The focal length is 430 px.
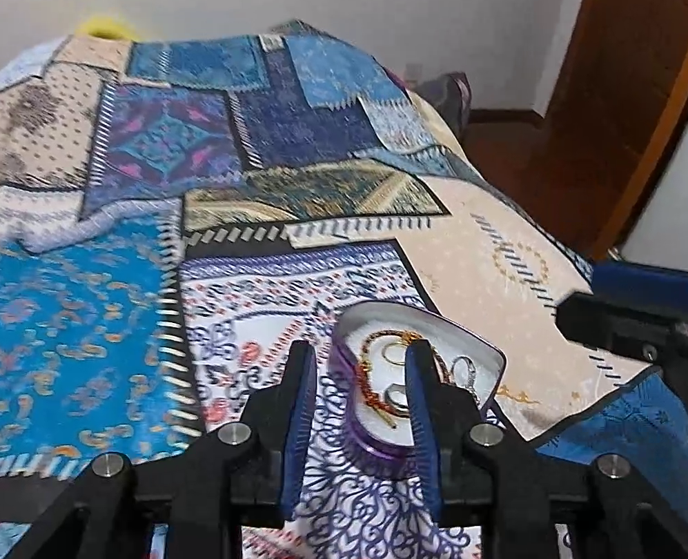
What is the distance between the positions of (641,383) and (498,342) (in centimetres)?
11.8

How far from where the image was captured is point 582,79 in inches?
64.44

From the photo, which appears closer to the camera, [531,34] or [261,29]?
[261,29]

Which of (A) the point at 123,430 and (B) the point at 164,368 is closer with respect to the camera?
(A) the point at 123,430

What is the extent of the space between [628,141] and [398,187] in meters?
1.677

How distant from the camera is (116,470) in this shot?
0.066 meters

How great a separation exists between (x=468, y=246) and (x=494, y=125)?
188.2 cm

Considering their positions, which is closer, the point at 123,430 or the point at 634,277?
the point at 634,277

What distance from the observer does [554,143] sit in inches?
74.90

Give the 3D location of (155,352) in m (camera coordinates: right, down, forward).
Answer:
(-0.113, 0.045, 0.234)

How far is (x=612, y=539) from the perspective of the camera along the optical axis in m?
0.048

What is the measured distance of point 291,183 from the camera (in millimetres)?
409

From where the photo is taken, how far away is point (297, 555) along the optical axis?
0.541 feet

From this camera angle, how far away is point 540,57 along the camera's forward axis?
1.768 metres

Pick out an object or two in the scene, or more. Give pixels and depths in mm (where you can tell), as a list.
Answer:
- patchwork bedspread (197, 188): 415 mm
- red-gold bangle (372, 395)
- purple wall (372, 440): 182 mm

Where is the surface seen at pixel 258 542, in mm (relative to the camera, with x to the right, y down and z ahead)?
(-42, 126, 172)

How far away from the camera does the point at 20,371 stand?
20.1 cm

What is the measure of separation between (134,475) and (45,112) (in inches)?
22.68
